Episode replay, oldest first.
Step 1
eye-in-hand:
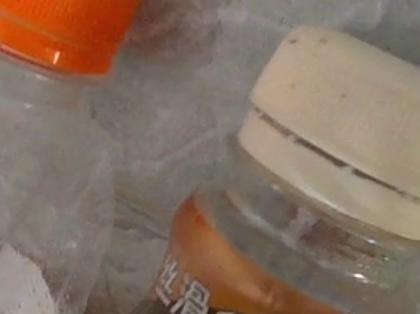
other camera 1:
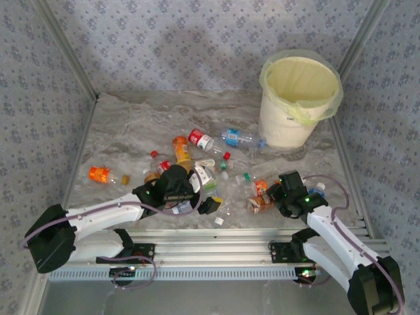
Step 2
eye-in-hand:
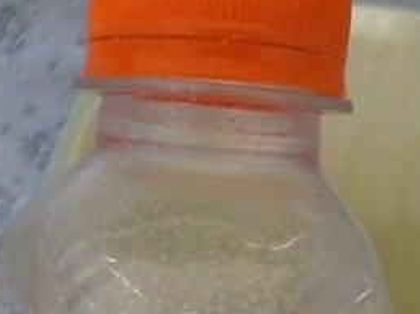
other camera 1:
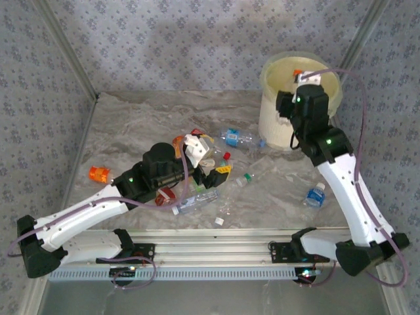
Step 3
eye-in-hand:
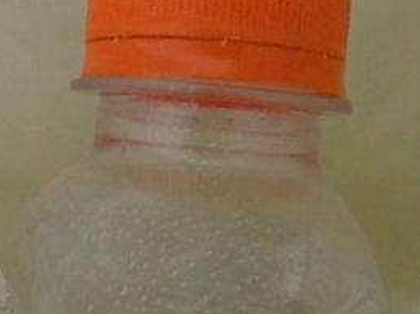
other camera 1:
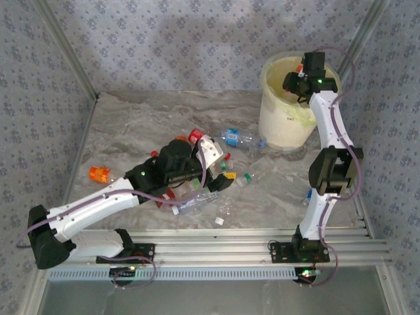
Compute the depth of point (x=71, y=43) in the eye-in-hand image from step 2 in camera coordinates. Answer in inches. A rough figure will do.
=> Maybe 21 in.
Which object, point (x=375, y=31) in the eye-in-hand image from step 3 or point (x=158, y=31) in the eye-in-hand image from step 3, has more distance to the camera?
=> That would be point (x=375, y=31) in the eye-in-hand image from step 3.
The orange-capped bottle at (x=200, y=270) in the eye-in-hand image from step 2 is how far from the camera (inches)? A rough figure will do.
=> 3 in.
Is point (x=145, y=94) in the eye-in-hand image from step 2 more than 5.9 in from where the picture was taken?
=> No
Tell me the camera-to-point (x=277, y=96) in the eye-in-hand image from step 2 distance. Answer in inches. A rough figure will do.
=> Around 3 in.
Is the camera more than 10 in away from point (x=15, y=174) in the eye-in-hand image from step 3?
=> No
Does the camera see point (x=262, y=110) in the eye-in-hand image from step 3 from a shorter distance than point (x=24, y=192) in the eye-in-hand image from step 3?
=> Yes
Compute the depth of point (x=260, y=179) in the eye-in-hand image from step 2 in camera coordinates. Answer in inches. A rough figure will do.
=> Estimated at 3 in.
